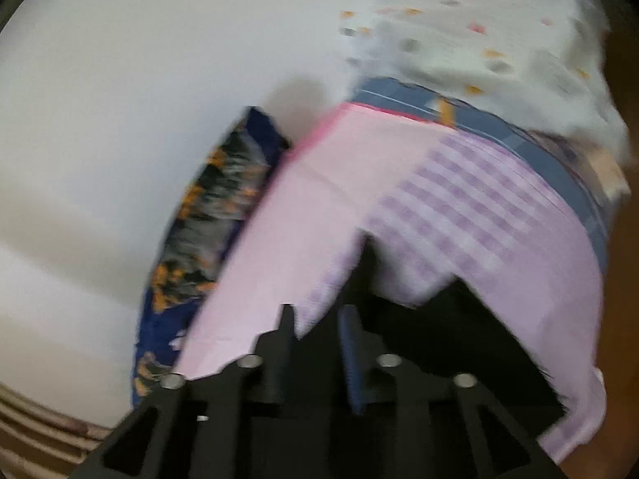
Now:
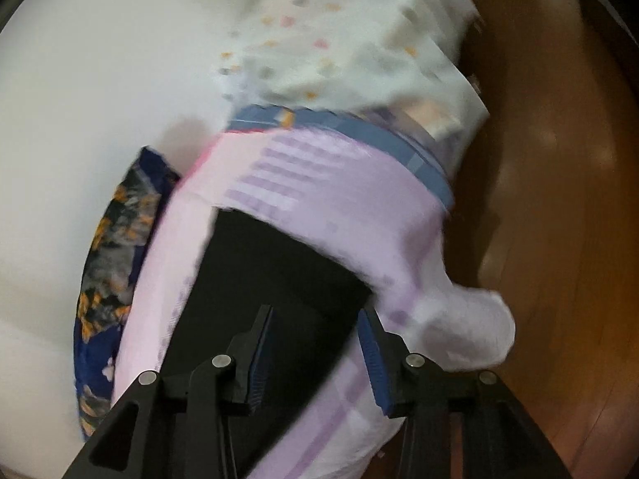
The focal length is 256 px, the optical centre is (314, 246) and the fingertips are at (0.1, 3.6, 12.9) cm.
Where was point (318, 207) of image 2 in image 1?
[529, 284]
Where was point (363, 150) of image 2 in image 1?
[550, 195]
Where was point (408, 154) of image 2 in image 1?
[586, 213]
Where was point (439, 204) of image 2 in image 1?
[602, 282]
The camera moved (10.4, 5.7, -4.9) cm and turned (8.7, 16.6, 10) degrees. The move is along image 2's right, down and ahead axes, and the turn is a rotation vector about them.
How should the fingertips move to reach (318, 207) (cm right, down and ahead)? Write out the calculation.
In image 1: (529, 284)
Lens distortion: too large to triangulate
Depth by eye ~ 20.4 cm
Right of the camera = (x - centre x) * depth / focal length = (318 - 314) * 20.4 / 256 = 0.3 cm
Down from the camera = (y - centre y) * depth / focal length = (207 - 246) * 20.4 / 256 = -3.1 cm
Offset = (right, down, depth) - fingertips = (0.3, -3.1, 20.4) - (0.1, 3.6, 12.9) = (0.2, -6.7, 7.5) cm
Is that point where the fingertips would close? no
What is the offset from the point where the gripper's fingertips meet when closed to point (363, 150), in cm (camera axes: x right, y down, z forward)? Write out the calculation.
In image 1: (550, 195)
Lens distortion: too large to triangulate
Depth by eye ~ 26.9 cm
Right of the camera ~ 5.5 cm
Down from the camera ~ -10.8 cm
Offset = (right, down, depth) - fingertips = (5.5, -10.8, 26.9) - (0.1, 3.6, 12.9) = (5.4, -14.4, 14.0) cm
Is that point where the fingertips would close? no
